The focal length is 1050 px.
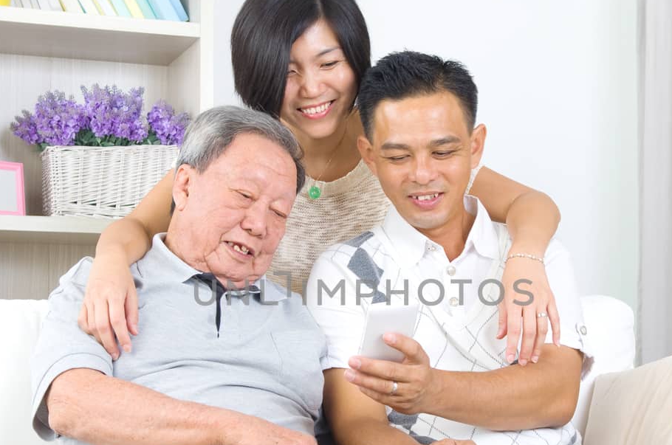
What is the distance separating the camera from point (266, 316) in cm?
158

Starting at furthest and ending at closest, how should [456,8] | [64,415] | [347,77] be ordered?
[456,8] > [347,77] > [64,415]

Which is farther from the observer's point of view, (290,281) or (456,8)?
(456,8)

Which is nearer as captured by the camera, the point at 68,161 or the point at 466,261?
the point at 466,261

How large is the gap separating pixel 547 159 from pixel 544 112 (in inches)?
6.0

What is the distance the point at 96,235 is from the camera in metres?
2.66

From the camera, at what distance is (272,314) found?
1592mm

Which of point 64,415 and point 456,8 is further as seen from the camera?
point 456,8

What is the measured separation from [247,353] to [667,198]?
2020mm

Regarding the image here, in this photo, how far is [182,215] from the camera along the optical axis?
162cm

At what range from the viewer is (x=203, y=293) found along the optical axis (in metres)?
1.56

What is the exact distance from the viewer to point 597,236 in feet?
11.2

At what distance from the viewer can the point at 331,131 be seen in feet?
6.32

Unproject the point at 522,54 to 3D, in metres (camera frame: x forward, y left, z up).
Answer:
(3.37, -0.60, 0.53)

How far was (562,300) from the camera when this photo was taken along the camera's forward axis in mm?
1655

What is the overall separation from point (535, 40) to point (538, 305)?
2014 millimetres

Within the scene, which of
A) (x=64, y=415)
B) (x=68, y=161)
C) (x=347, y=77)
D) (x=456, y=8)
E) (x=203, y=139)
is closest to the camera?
(x=64, y=415)

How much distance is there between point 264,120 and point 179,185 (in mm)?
165

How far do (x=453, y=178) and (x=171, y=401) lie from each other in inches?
22.8

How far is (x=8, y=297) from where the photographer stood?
9.57 feet

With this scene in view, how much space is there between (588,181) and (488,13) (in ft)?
2.06

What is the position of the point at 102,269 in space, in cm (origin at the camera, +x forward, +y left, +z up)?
(150, 33, -7)

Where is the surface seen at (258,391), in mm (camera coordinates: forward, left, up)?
(1509, 113, -245)
